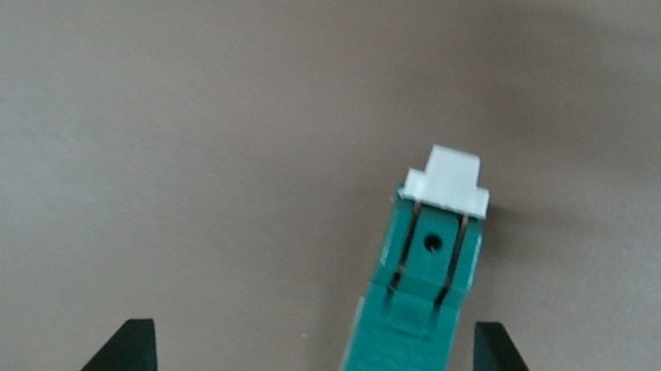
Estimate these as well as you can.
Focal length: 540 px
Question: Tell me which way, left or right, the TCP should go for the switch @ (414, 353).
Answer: right

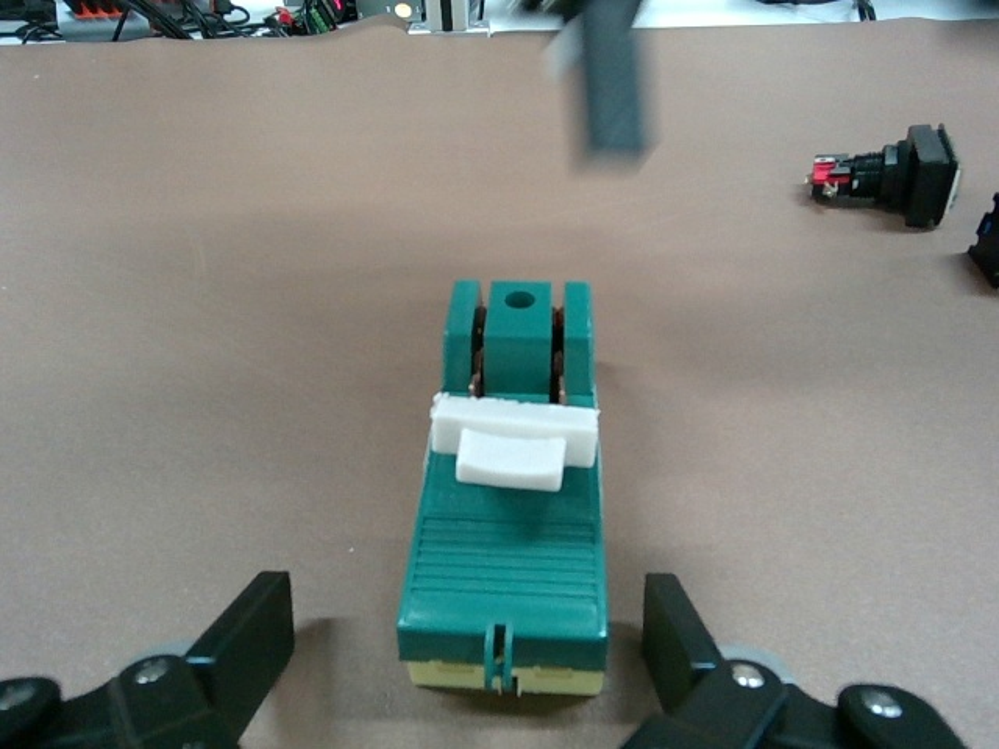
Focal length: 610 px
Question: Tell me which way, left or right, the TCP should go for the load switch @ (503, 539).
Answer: right

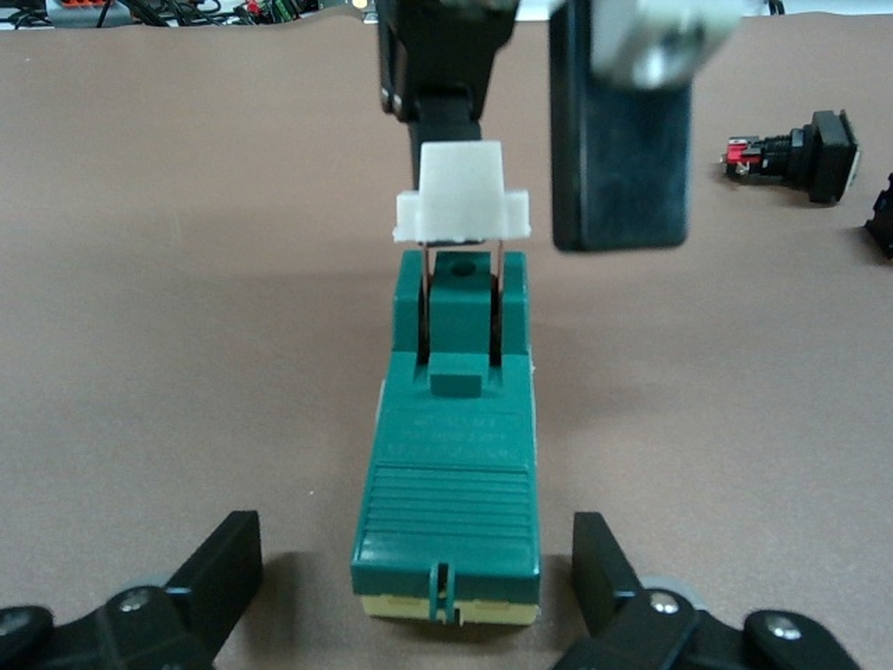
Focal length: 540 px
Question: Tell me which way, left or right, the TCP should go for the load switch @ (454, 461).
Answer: right

